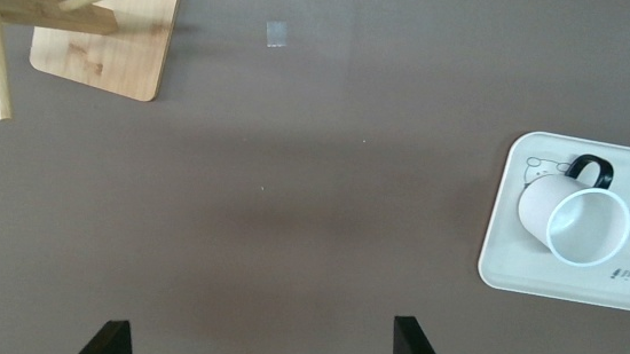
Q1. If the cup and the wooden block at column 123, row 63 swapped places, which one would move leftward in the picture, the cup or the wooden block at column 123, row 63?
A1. the cup

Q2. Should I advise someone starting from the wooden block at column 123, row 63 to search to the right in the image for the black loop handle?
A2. yes

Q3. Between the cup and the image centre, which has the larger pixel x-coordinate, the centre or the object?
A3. the object

